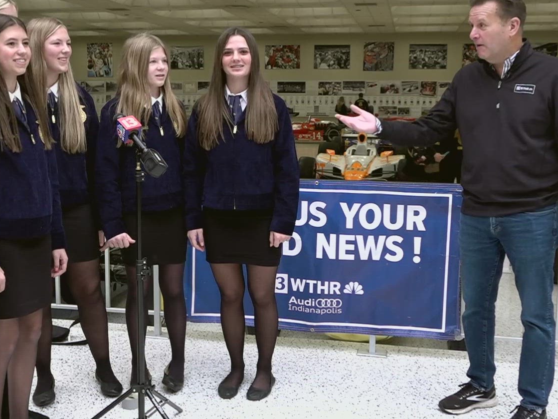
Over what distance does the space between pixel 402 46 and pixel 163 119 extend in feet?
93.0

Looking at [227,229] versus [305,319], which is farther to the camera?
[305,319]

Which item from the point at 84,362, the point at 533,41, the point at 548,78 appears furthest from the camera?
the point at 533,41

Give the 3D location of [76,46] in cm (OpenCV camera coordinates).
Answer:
(-987, -795, 3250)

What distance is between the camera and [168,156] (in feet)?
10.3

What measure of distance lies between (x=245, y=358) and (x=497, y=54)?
2.11m

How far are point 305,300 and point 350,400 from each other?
2.53 feet

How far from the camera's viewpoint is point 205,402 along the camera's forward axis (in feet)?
10.7

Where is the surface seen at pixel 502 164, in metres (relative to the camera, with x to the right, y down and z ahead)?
(0.92, -0.19, 2.87)

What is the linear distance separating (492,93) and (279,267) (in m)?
1.67

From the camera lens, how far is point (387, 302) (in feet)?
12.8

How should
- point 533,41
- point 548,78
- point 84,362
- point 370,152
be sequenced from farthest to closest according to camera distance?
point 533,41 > point 370,152 > point 84,362 > point 548,78

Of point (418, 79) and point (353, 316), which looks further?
point (418, 79)

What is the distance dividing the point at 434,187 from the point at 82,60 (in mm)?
31424

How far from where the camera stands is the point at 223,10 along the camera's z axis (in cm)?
2276

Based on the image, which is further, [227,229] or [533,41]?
[533,41]

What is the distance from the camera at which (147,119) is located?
121 inches

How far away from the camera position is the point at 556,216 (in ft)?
9.48

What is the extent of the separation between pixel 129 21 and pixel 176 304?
23957 mm

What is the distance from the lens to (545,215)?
2874 mm

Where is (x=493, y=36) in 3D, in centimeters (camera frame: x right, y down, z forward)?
(87, -70, 280)

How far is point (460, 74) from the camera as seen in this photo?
3.11 meters

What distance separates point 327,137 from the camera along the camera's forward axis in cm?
1759
